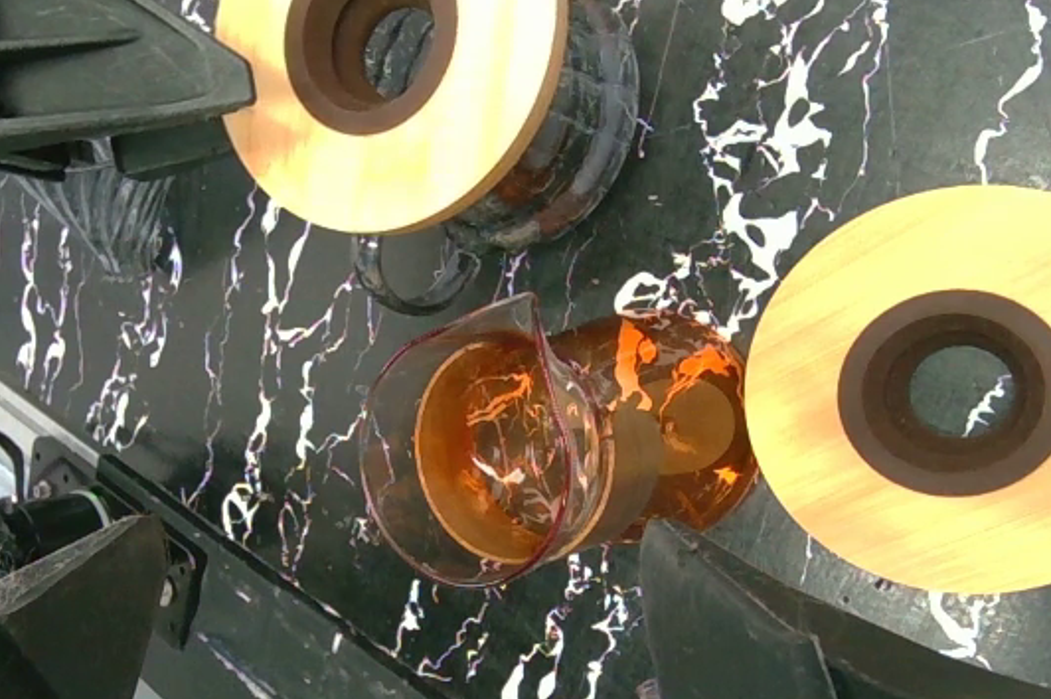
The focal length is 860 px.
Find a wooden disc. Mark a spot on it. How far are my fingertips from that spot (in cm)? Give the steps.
Where the fingertips would meet: at (394, 537), depth ≈ 14.9 cm
Wooden disc: at (1012, 243), depth ≈ 23.7 cm
Forward = object depth - fingertip depth = 23.7 - 14.9 = 8.8 cm
Right of the fingertips ≈ 16.8 cm
Down from the fingertips ≈ -7.1 cm
Distance = √(forward² + right² + down²) = √(8.8² + 16.8² + (-7.1)²) = 20.3 cm
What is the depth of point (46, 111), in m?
0.244
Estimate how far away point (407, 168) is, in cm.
26.3
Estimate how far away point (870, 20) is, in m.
0.277
